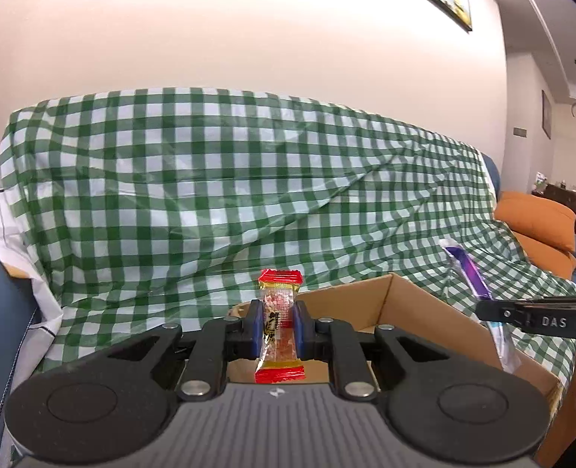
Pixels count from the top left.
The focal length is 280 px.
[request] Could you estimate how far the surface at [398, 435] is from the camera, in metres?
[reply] 0.043 metres
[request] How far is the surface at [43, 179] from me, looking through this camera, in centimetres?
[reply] 35.4 centimetres
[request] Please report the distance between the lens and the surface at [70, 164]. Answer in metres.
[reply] 0.375 metres
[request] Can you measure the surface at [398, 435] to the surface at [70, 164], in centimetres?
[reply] 55.5 centimetres
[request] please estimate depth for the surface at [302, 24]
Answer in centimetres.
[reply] 67.5 centimetres
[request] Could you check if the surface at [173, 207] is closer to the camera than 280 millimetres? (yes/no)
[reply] No
